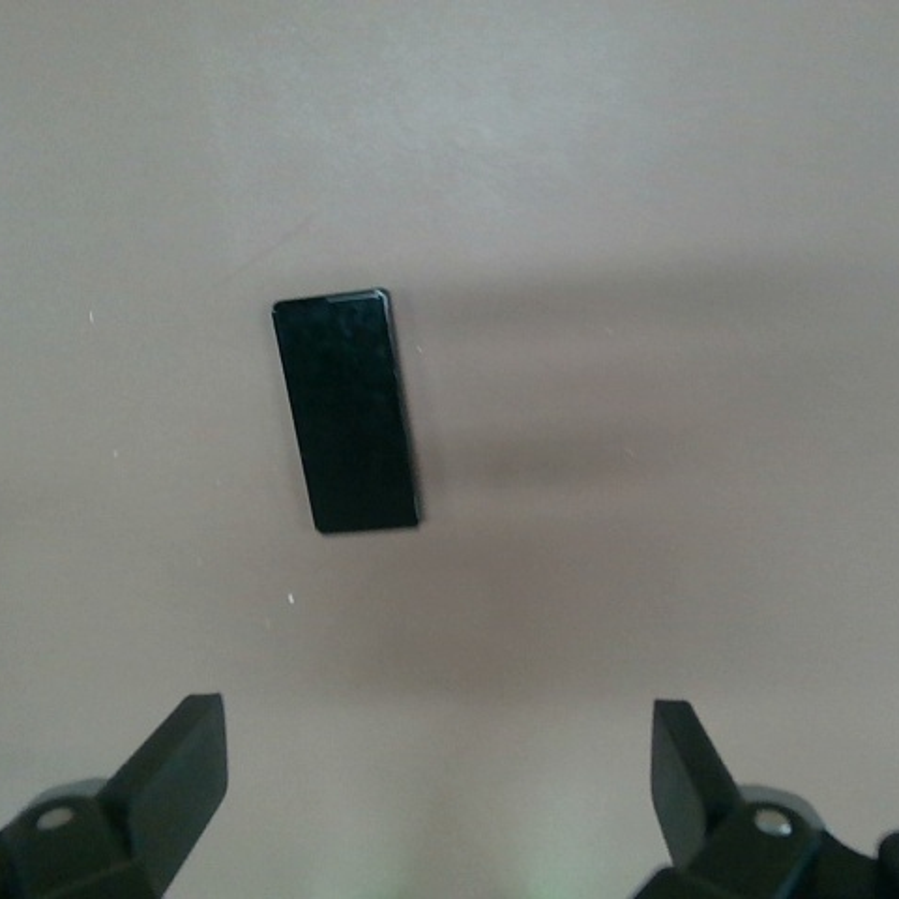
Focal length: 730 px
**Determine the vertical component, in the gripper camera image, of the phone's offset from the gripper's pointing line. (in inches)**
2.0 inches up

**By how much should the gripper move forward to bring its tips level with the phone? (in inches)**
12.2 inches

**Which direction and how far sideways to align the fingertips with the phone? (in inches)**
3.1 inches left

